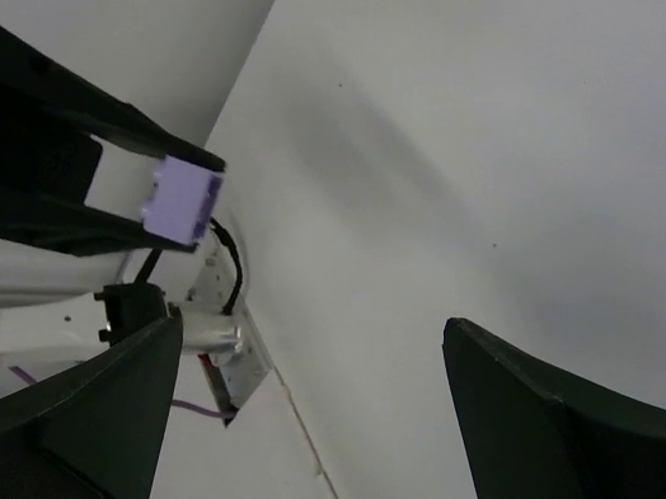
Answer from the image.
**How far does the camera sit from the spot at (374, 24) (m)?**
approximately 0.503 m

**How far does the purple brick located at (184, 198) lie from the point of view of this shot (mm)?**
approximately 201 mm

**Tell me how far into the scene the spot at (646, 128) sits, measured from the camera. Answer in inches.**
approximately 12.5 in

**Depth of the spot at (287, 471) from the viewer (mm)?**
approximately 529 mm

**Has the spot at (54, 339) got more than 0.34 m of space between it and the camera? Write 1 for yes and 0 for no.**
1

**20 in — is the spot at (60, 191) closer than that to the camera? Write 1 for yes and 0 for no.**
1

